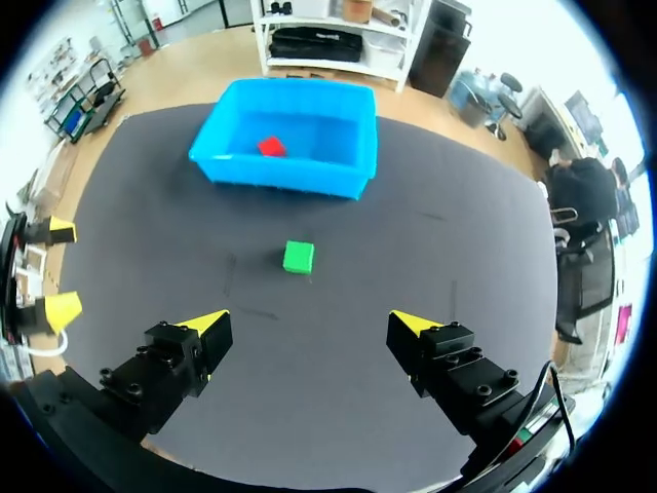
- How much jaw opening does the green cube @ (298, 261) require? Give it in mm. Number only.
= 30
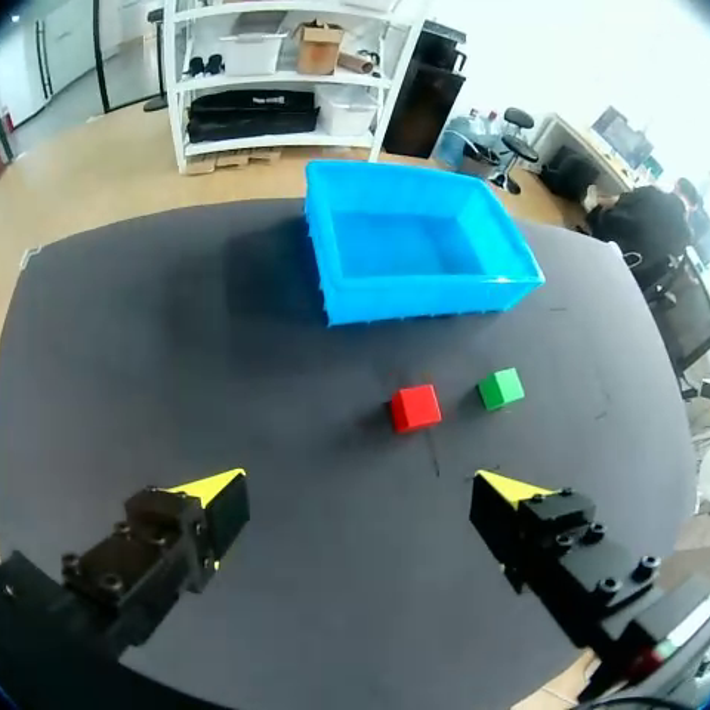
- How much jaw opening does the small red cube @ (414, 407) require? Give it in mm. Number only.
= 37
